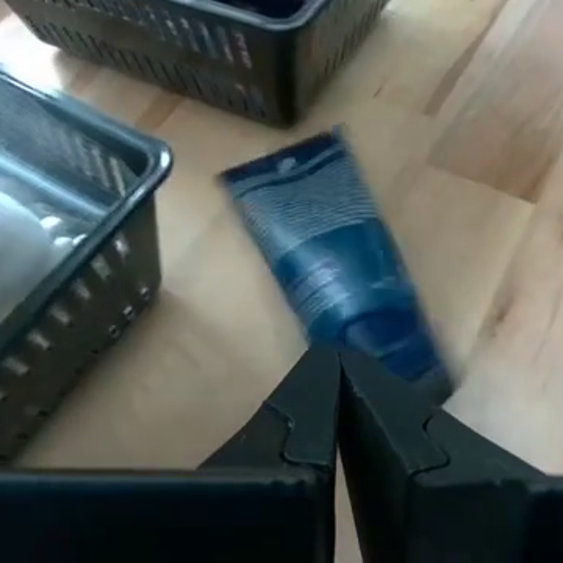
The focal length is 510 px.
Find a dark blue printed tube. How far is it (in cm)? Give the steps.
Position in the image: (305, 205)
Endpoints: (292, 307), (398, 253)
Span in the image = √((398 − 292)² + (307 − 253)²) = 119 px
True span ≈ 3.2 cm
Distance from the camera = focal length × true span / span in the image = 510 × 3.2 / 119 = 13.7 cm
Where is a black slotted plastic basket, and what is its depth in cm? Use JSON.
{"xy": [246, 61], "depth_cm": 15.5}
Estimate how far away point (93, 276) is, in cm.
11.3
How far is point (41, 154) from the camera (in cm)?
14.0
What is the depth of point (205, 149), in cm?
18.6
